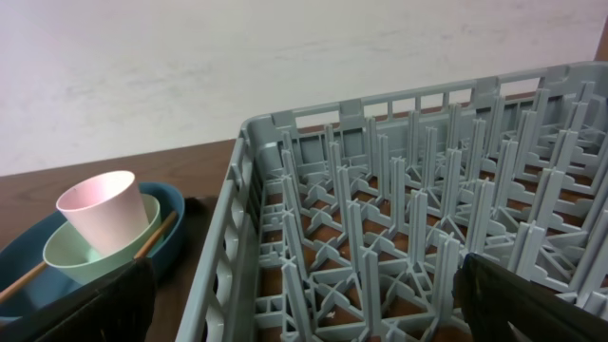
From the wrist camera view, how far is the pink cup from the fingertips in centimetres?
28.8 centimeters.
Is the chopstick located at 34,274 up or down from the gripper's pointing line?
Down.
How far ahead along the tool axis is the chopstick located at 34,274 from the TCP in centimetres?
16.0 centimeters.
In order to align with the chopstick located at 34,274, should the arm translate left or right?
Left.
